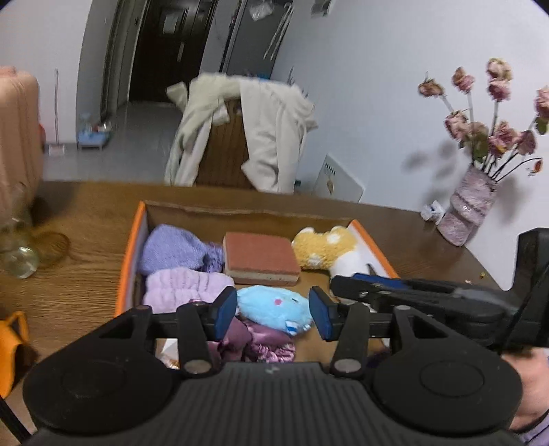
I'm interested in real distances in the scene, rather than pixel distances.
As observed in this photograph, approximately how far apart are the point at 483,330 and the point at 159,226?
354 millimetres

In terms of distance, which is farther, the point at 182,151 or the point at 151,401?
the point at 182,151

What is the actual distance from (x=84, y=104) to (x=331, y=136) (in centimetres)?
242.2

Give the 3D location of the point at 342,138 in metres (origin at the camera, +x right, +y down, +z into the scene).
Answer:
(0.392, -0.515, 1.361)

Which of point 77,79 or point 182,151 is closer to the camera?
point 182,151

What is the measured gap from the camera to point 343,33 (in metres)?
1.275

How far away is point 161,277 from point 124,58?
4.160 meters

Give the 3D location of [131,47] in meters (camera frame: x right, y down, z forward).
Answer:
(-2.247, -2.861, 2.818)

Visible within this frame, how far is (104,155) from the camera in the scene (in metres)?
1.957

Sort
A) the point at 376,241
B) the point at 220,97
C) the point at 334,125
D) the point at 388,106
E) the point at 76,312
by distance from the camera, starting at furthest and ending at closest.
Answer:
the point at 334,125, the point at 388,106, the point at 220,97, the point at 376,241, the point at 76,312

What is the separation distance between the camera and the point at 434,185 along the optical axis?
811mm

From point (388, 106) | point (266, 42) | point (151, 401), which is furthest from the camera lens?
point (266, 42)

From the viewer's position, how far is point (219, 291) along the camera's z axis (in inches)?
10.38

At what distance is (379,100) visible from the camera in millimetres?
1069

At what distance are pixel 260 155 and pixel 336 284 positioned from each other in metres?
0.847

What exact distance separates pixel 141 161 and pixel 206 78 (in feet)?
5.063

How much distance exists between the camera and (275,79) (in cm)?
237.8

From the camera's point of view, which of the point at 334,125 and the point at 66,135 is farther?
the point at 66,135

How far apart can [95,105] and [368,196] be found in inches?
117.51

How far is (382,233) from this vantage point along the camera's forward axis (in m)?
0.559

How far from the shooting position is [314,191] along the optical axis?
1605 millimetres

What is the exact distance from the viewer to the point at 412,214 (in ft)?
2.359

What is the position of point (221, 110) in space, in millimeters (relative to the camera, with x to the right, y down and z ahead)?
(-197, -446, 878)
